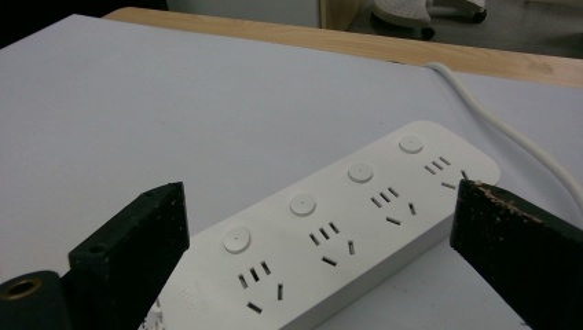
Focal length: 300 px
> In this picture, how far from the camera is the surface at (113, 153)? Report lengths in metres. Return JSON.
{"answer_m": 0.259}
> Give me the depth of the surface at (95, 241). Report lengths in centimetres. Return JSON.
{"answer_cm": 6.2}
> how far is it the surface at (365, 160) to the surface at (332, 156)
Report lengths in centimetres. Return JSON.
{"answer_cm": 4.8}
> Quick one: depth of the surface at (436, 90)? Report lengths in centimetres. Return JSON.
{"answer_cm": 27.5}
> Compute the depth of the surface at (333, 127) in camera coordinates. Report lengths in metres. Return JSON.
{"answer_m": 0.255}
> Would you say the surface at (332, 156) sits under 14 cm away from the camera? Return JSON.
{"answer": false}
